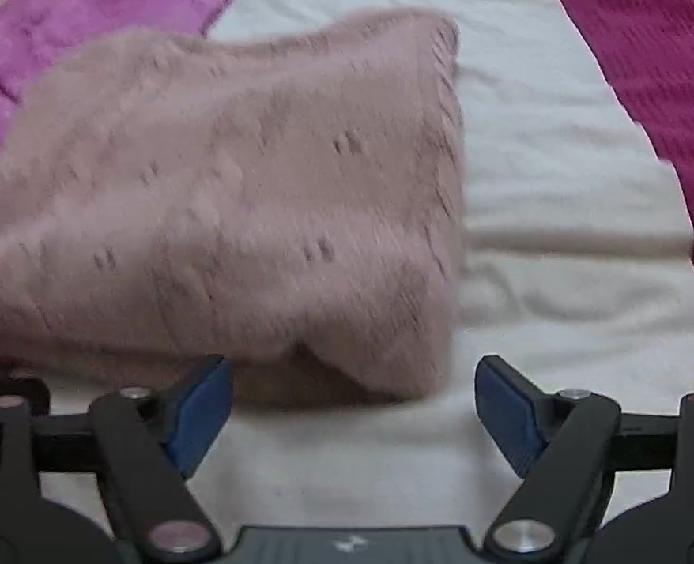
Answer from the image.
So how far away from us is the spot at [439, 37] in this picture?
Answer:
approx. 27.7cm
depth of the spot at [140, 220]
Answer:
approx. 19.2cm
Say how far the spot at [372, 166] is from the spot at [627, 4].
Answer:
approx. 30.7cm
